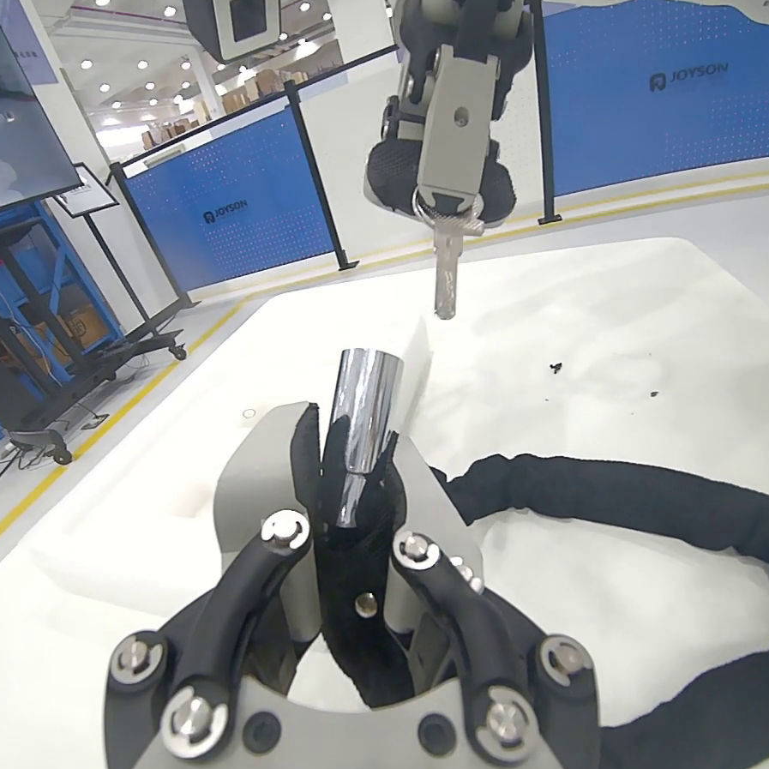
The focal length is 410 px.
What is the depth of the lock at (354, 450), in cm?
11.3
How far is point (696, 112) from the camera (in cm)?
207.8
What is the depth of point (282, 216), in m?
2.983
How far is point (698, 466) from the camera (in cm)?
22.5
